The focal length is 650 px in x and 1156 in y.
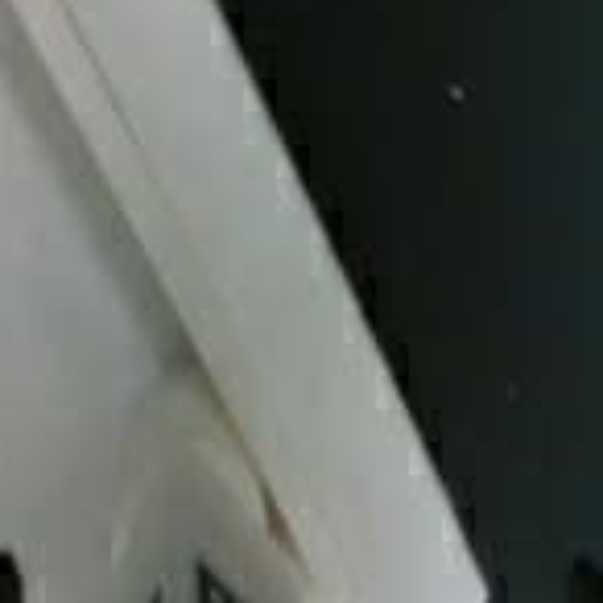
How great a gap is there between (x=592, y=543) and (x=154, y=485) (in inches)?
4.75

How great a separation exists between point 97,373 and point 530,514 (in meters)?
0.113

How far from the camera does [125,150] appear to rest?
4.65 inches

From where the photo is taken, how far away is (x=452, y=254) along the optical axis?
0.162 metres

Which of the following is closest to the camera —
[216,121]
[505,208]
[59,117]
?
[216,121]

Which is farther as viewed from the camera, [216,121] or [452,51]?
[452,51]

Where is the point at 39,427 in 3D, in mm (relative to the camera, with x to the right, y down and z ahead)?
(-62, 17, 152)

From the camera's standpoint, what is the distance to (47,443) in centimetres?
15.3

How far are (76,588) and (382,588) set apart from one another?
7.6 cm

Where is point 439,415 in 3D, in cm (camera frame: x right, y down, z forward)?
(3.5, 1.6, 16.9)

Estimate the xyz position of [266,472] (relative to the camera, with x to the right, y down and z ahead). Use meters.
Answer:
(-0.007, 0.020, 0.133)

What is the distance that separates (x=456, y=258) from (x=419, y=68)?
2.8 centimetres

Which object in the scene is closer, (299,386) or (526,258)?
(299,386)

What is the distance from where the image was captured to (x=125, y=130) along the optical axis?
4.62 inches

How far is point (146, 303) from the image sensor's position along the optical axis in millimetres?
150

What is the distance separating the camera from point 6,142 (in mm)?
140

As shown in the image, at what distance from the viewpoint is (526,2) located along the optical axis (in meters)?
0.154

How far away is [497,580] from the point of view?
0.590 feet

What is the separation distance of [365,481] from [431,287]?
1.56 inches

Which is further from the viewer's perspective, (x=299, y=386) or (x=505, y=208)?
(x=505, y=208)

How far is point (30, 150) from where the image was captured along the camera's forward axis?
14.1 centimetres

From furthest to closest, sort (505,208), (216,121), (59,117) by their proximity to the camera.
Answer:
(505,208) → (59,117) → (216,121)

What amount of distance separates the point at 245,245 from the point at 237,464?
27 mm
